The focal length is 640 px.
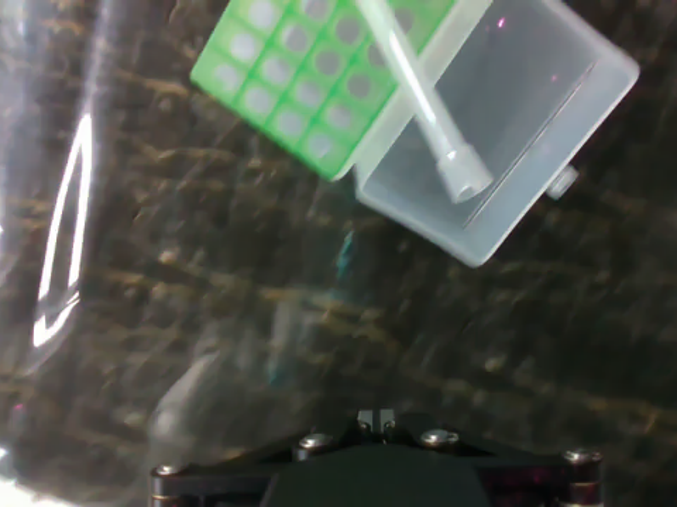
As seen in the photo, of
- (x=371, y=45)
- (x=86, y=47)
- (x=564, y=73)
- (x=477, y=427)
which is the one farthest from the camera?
(x=477, y=427)

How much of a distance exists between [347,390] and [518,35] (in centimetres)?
27.0

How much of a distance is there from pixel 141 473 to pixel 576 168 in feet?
1.284

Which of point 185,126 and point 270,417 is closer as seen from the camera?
point 185,126

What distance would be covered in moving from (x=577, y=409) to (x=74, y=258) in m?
0.375

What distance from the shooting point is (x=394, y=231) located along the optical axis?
0.435m

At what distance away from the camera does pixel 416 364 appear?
18.00 inches

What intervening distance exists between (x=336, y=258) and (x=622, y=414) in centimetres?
23.4

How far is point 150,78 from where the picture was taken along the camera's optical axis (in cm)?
43.2

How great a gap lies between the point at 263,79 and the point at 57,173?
0.756 feet

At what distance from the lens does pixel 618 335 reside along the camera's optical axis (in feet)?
1.423

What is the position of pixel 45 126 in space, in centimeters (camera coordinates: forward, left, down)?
(44.9, 19.7, -8.6)

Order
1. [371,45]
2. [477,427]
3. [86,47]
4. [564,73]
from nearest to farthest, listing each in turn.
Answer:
[371,45] → [564,73] → [86,47] → [477,427]

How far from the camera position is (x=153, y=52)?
42.7 cm

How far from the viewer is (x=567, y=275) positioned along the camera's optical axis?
428 mm

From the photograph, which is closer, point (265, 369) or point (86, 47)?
point (86, 47)

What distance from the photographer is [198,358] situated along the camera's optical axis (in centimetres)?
47.7

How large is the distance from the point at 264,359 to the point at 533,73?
0.888 feet

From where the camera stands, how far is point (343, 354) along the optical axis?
462 millimetres

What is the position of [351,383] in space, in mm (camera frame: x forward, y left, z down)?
(467, -10, 95)

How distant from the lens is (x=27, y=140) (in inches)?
17.84

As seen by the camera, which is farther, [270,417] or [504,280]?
[270,417]

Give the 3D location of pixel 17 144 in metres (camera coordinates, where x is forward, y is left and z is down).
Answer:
(0.455, 0.218, -0.075)
